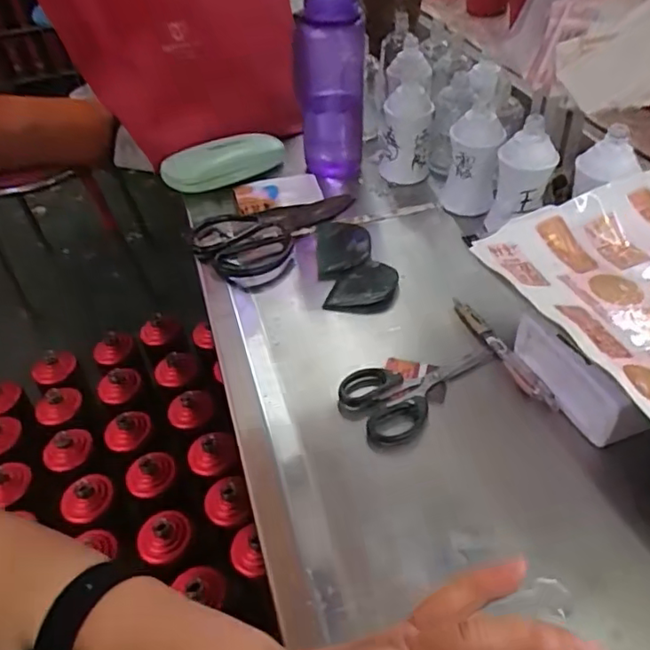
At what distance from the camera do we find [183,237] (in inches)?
66.57

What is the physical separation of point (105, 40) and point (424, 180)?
0.383 m

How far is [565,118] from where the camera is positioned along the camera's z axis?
59.7 centimetres

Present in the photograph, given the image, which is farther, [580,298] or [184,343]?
[184,343]

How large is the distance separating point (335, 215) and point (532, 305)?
0.264 meters

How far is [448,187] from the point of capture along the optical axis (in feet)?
2.112

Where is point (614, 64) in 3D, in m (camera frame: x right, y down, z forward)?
(0.238, -0.215, 0.486)

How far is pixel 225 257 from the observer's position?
0.586 m

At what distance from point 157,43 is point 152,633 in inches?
23.98

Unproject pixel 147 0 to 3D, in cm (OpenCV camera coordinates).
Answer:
(-19.3, -35.3, 64.2)

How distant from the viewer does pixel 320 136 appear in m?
0.703

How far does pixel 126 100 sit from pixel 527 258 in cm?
50.4

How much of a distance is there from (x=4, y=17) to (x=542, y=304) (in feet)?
7.271

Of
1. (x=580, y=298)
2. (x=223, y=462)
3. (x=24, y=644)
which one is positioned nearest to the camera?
(x=24, y=644)

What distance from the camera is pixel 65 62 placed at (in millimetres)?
2252

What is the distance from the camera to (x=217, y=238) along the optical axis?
613mm

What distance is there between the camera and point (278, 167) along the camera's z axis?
0.723m

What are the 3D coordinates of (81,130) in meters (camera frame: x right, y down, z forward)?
(-0.560, -0.446, 1.354)

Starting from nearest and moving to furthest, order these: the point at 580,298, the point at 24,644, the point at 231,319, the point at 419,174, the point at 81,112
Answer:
the point at 24,644
the point at 580,298
the point at 231,319
the point at 419,174
the point at 81,112

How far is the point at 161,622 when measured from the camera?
0.282 meters

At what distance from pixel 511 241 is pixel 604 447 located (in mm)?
184

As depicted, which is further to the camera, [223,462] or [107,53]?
[223,462]

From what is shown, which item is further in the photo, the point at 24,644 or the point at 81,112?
the point at 81,112
